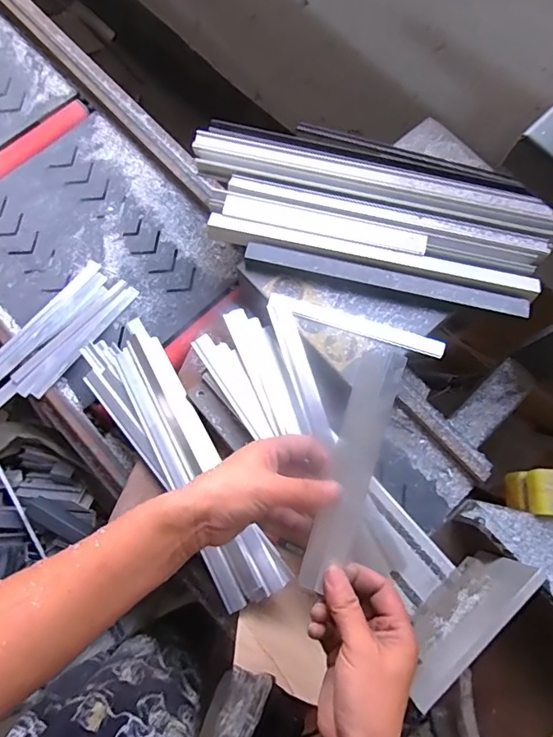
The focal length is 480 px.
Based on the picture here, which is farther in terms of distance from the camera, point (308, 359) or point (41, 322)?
point (41, 322)

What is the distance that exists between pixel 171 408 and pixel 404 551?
0.33 meters

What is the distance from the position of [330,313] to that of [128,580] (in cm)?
37.7

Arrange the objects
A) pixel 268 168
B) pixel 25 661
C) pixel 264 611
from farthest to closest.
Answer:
pixel 268 168, pixel 264 611, pixel 25 661

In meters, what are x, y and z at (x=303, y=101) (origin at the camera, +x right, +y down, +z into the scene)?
(0.068, -0.679, 1.224)

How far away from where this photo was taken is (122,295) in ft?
2.37

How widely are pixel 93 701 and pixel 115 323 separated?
1.523 ft

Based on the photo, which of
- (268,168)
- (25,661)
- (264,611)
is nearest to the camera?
(25,661)

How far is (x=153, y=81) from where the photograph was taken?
1.49 m

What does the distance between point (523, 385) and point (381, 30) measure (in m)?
0.68

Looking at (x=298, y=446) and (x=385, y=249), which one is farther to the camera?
(x=385, y=249)

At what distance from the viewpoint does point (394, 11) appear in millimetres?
822

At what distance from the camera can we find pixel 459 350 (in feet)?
3.87

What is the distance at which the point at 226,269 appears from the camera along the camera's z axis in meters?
0.74

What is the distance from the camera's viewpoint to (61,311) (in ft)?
2.28

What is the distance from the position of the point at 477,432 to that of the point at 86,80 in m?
0.85

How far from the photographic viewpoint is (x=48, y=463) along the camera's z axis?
75.5 cm

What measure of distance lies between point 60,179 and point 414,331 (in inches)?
24.03

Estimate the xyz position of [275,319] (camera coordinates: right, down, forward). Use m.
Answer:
(-0.002, -0.060, 0.593)

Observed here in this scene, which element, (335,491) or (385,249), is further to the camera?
(385,249)

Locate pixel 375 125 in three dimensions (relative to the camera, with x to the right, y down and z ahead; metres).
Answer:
(0.222, -0.544, 1.080)

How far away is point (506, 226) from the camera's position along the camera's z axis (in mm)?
621

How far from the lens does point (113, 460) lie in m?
0.66
